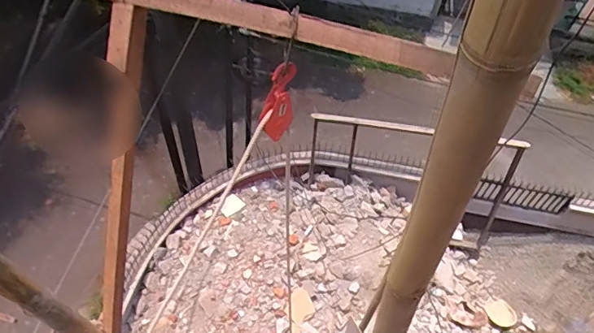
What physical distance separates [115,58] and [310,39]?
592 mm

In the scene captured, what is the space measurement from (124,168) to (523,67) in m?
1.112

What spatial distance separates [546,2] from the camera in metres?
0.301

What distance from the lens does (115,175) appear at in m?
1.250

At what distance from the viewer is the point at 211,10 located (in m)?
1.178

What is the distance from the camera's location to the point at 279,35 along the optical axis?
109.1 centimetres

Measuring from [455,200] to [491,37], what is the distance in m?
0.200

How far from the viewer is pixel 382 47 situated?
1048 millimetres

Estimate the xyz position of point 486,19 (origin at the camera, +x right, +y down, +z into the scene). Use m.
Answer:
(0.131, -0.102, 0.322)

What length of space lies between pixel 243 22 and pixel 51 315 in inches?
32.00

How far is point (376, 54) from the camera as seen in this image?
1.063 metres

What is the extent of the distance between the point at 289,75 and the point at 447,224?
78.1cm

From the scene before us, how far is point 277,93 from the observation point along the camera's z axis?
123.1cm

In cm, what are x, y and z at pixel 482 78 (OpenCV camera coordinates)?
(13.6, -6.5, 34.1)

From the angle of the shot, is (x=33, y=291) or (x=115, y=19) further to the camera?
(x=115, y=19)

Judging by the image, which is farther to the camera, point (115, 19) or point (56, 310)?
point (115, 19)

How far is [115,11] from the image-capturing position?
1.219 metres

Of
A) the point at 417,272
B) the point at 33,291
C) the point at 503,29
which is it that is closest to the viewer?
the point at 503,29

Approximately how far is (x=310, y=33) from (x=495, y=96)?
779 mm

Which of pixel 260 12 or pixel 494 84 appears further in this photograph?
pixel 260 12

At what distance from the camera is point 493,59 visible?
32.9cm

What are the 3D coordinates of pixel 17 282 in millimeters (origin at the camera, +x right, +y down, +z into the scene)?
(-537, 223, 895)

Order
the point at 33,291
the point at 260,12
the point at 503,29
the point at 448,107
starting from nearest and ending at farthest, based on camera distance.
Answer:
the point at 503,29, the point at 448,107, the point at 33,291, the point at 260,12
